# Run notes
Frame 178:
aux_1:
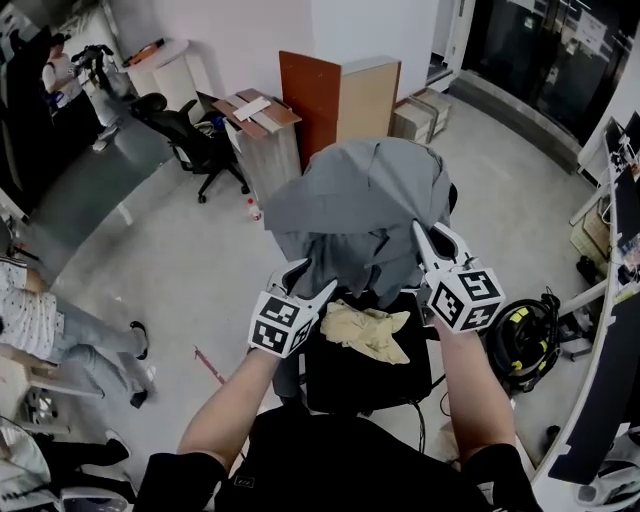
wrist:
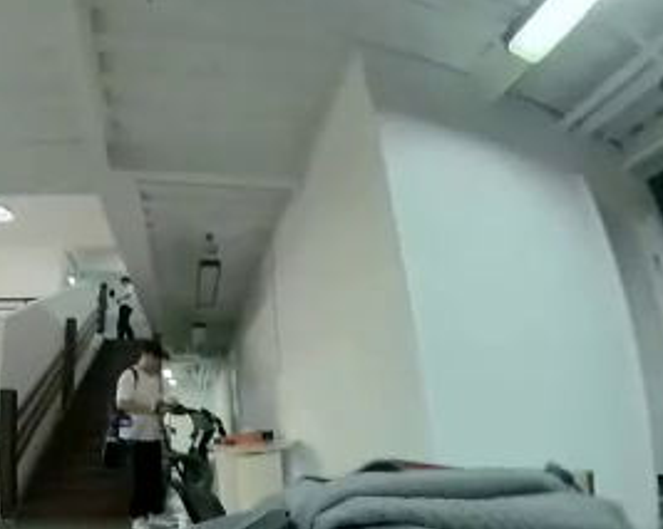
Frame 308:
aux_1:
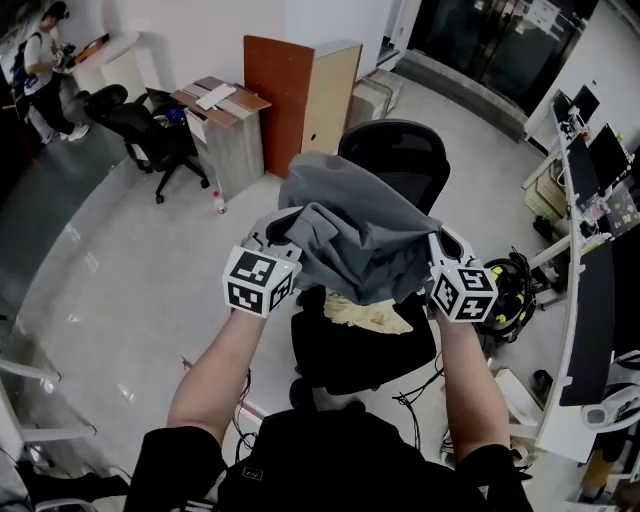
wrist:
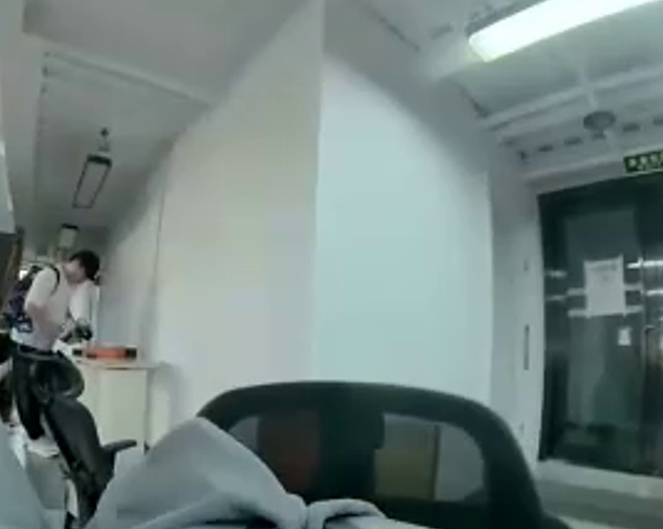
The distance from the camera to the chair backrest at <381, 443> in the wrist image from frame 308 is 0.3 m.
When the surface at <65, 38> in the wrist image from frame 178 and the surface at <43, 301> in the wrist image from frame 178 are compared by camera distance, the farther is the surface at <43, 301> in the wrist image from frame 178.
